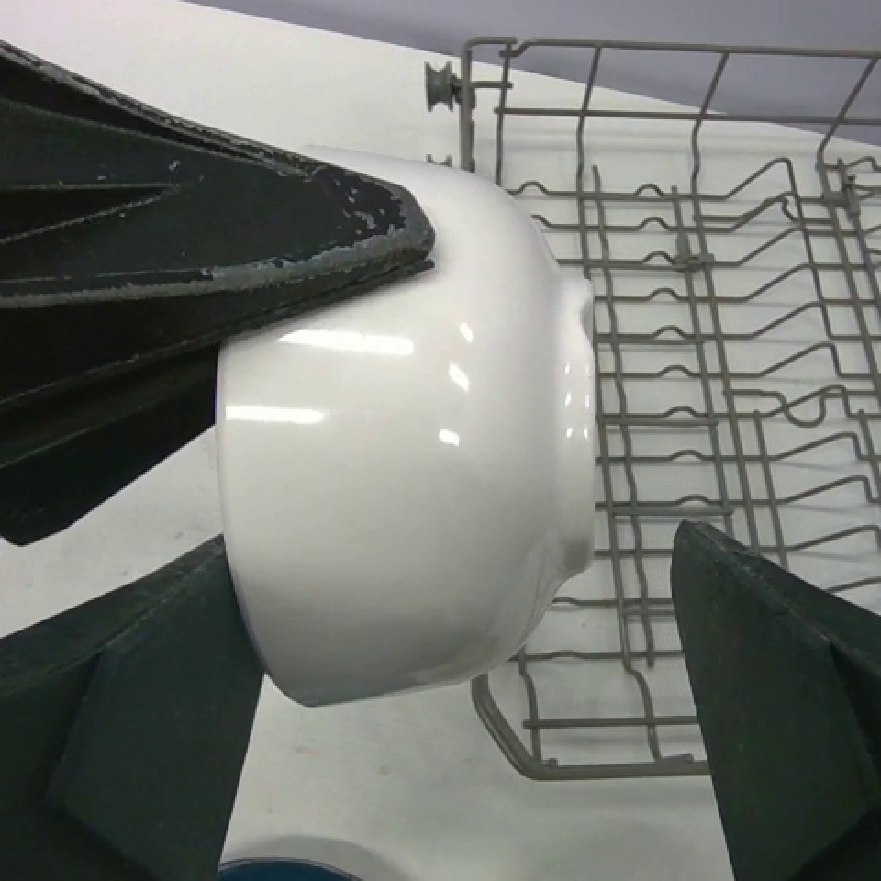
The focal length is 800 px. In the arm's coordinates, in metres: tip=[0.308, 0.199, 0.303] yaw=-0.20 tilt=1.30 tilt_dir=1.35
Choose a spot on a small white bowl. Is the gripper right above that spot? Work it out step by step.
Small white bowl: at (406, 402)
Where the gripper would land: (473, 536)
Offset right in the picture ~ -0.012 m
Offset up in the picture ~ 0.007 m
Picture right, in the arm's axes = (cos(yaw), sin(yaw)) = (cos(-0.20), sin(-0.20)) = (0.980, -0.199)
Picture up, in the arm's axes = (-sin(yaw), cos(yaw)) = (0.199, 0.980)
Move = offset right * picture right + offset up * picture up = -0.012 * (0.980, -0.199) + 0.007 * (0.199, 0.980) = (-0.010, 0.009) m
New position = tip + move = (0.308, 0.199) + (-0.010, 0.009) = (0.298, 0.208) m
Length of the move = sqrt((-0.010)**2 + 0.009**2) = 0.013 m
Lined up (within 0.02 m)? 0.013 < 0.02, so yes
